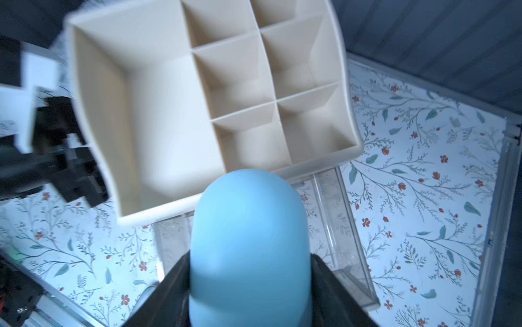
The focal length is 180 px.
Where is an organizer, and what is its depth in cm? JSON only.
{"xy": [162, 92], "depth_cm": 20.7}
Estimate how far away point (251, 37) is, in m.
0.172
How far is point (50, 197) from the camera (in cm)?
41.3
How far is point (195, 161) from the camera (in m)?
0.193
